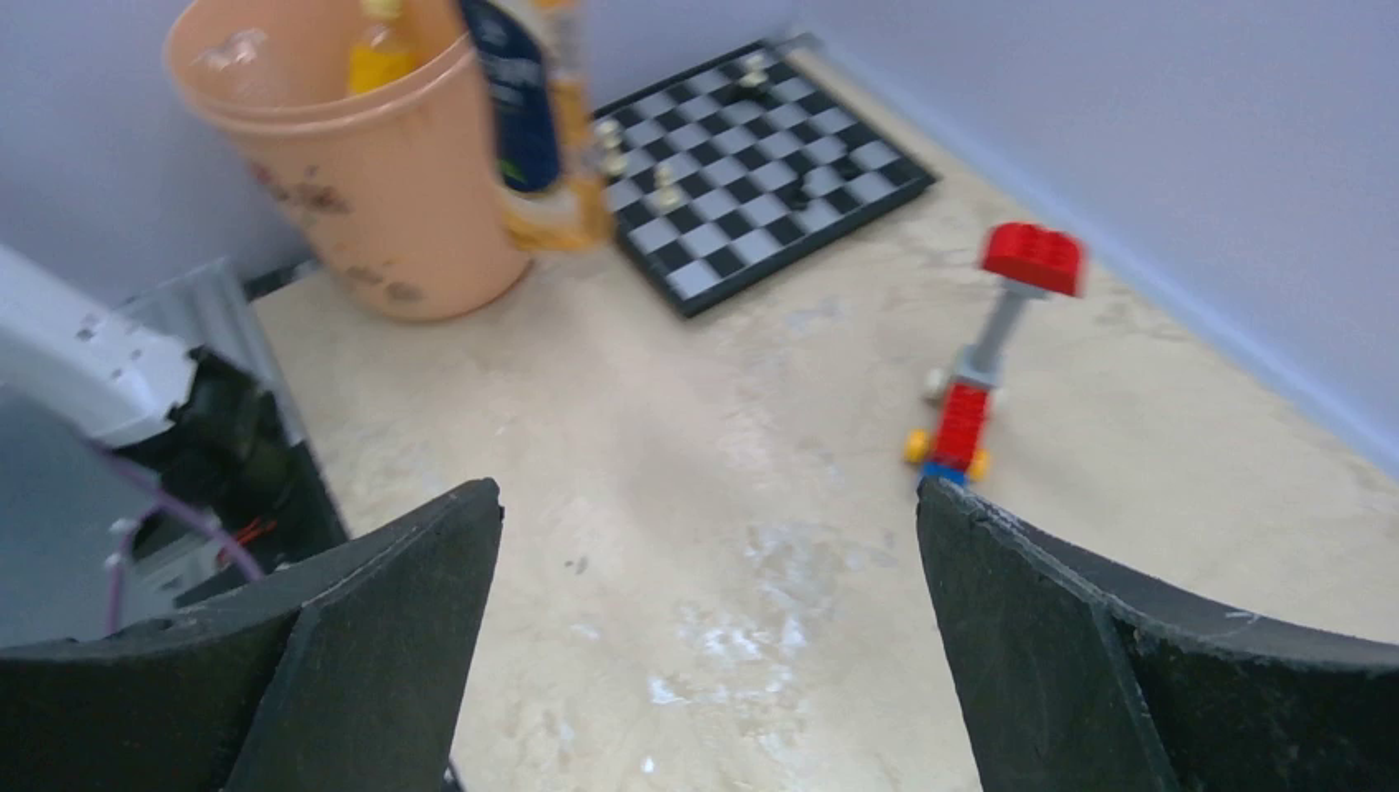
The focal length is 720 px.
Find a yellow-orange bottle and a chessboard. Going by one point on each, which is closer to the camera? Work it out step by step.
Yellow-orange bottle: pixel (381, 53), depth ≈ 62.3 cm
Chessboard: pixel (741, 147), depth ≈ 76.9 cm
Depths: 62.3 < 76.9
Closer to the camera: yellow-orange bottle
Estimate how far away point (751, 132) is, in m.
0.782
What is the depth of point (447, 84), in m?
0.503
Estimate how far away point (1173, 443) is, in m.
0.583
